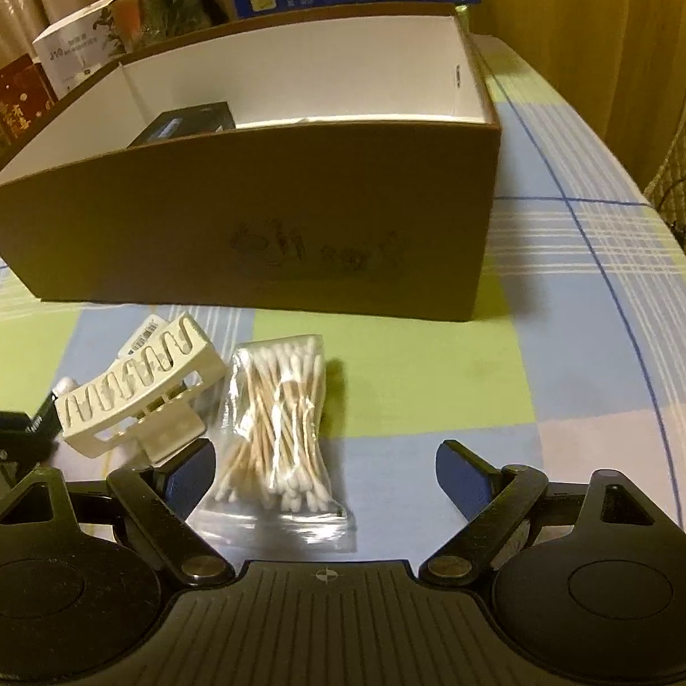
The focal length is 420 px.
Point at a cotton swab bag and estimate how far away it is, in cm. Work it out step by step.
Pixel: (280, 434)
Edges: (269, 537), (280, 339)
Span in pixels = sqrt((280 - 269)^2 + (537 - 339)^2) = 198 px
True span: about 9.1 cm
Depth = focal length * true span / span in pixels = 420 * 9.1 / 198 = 19.3 cm
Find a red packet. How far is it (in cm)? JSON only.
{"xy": [19, 98], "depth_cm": 41.4}
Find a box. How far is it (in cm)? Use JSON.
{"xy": [271, 222], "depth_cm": 18.5}
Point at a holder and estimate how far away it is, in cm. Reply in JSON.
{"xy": [143, 401], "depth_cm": 17.6}
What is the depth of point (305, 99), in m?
0.36
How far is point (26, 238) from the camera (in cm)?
22.6
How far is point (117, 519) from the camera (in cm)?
7.8
